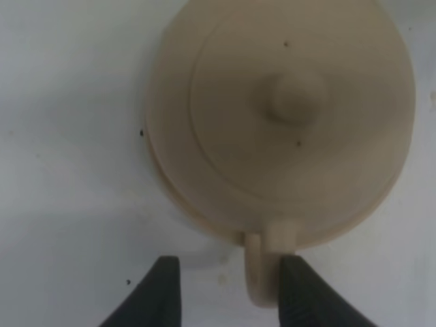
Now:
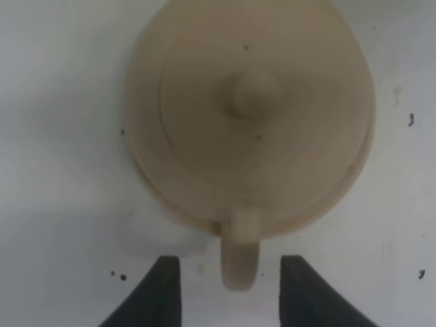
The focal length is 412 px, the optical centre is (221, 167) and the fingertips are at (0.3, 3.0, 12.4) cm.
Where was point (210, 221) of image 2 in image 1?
[235, 231]
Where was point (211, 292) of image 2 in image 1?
[232, 304]
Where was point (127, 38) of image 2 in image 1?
[146, 35]
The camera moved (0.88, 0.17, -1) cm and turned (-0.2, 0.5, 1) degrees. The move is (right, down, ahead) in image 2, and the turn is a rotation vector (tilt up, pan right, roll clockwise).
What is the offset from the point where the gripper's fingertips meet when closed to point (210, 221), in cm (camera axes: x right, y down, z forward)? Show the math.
Same point in image 1: (235, 231)
Lens distortion: small
Corrected for the turn = (235, 231) rotated by (0.2, -0.5, -1) degrees = (232, 229)
Shift in x = 232 − 210 = 22 px
Pixels from centre = 232 − 221 = 11 px
Depth = (focal length × move right − pixels from centre × move ahead) / shift = (412 × 0.88 − 11 × (-1)) / 22 = (362.56 − (-11)) / 22 = 373.56 / 22 = 17.0 cm
Right of the camera = (x − centre x) × depth / focal length = (210 − 221) × 17.0 / 412 = -0.5 cm
Down from the camera = (y − centre y) × depth / focal length = (221 − 167) × 17.0 / 412 = 2.2 cm
From the fingertips = (right, down, depth) − fingertips = (-0.5, 2.2, 17.0) − (0.3, 3.0, 12.4) = (-0.8, -0.8, 4.6) cm
Between the fingers? no
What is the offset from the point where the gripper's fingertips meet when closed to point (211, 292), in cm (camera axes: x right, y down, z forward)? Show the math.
Same point in image 1: (232, 304)
Lens distortion: small
Corrected for the turn = (232, 304) rotated by (0.2, -0.5, -1) degrees = (231, 302)
Shift in x = 231 − 211 = 20 px
Pixels from centre = 231 − 221 = 10 px
Depth = (focal length × move right − pixels from centre × move ahead) / shift = (412 × 0.88 − 10 × (-1)) / 20 = (362.56 − (-10)) / 20 = 372.56 / 20 = 18.6 cm
Right of the camera = (x − centre x) × depth / focal length = (211 − 221) × 18.6 / 412 = -0.5 cm
Down from the camera = (y − centre y) × depth / focal length = (292 − 167) × 18.6 / 412 = 5.6 cm
From the fingertips = (right, down, depth) − fingertips = (-0.5, 5.6, 18.6) − (0.3, 3.0, 12.4) = (-0.8, 2.6, 6.2) cm
Between the fingers? no
